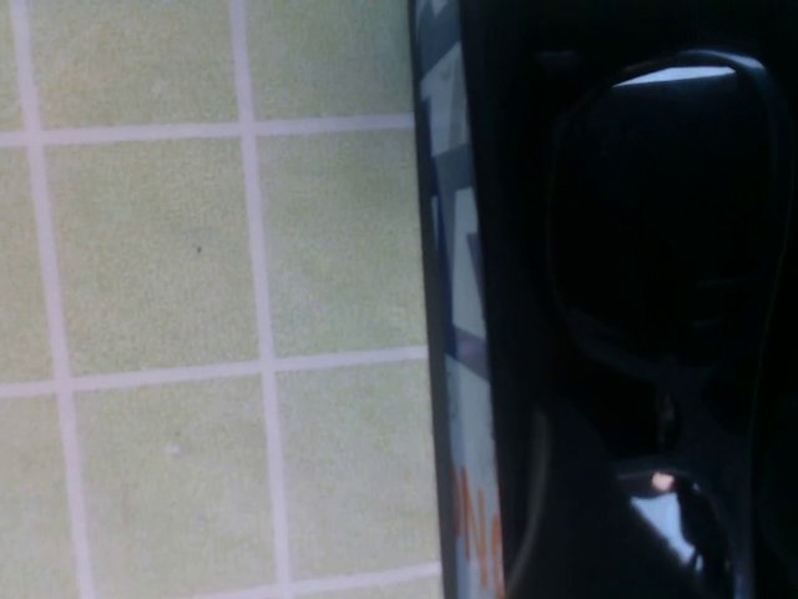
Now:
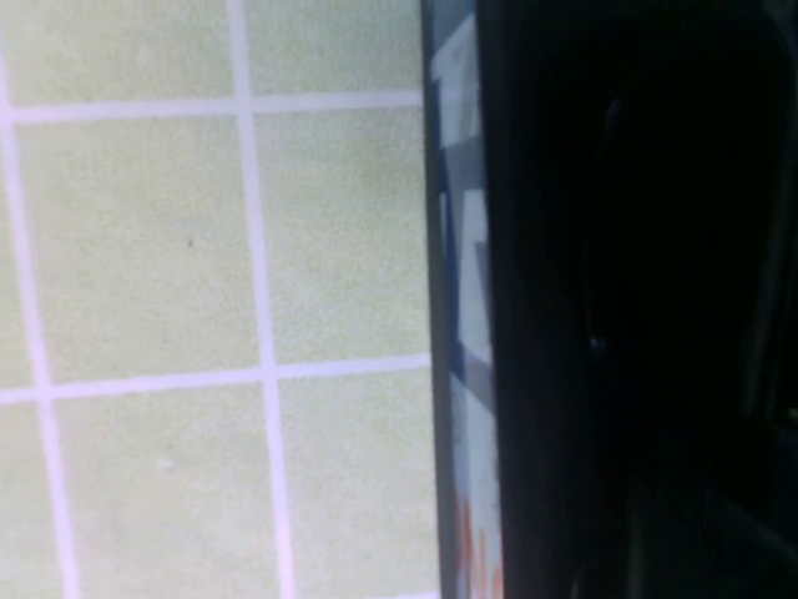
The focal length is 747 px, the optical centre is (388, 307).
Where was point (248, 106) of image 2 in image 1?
[251, 129]
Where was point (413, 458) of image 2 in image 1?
[397, 442]
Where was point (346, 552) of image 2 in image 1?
[337, 530]
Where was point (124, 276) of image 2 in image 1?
[138, 279]
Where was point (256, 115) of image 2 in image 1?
[258, 137]
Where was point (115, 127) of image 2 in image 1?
[133, 147]
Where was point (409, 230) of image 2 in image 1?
[392, 237]
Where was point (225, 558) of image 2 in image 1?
[227, 537]
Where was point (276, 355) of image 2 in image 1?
[274, 349]
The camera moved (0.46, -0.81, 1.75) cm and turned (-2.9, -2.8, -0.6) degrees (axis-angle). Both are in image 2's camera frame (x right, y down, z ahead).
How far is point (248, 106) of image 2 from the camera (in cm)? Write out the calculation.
Match in image 1: (251, 129)
Lens distortion: small
With the camera's turn undone = (251, 129) rotated by (2.9, 2.8, 0.6) degrees = (289, 89)
Shift in x = 289 - 248 = 41 px
Pixels from centre = 289 - 388 = -99 px
Depth = (focal length * move right - pixels from centre * move ahead) / shift = (747 * 0.46 - (-99) * 1.75) / 41 = (343.62 - (-173.25)) / 41 = 516.87 / 41 = 12.6 cm
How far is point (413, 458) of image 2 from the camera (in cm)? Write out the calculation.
Match in image 1: (397, 442)
Lens distortion: small
With the camera's turn undone = (397, 442) rotated by (2.9, 2.8, 0.6) degrees = (432, 404)
Shift in y = 404 - 458 = -54 px
Pixels from centre = 404 - 307 = 97 px
Depth = (focal length * move down - pixels from centre * move ahead) / shift = (747 * (-0.81) - 97 * 1.75) / (-54) = (-605.07 - 169.75) / (-54) = -774.82 / (-54) = 14.3 cm
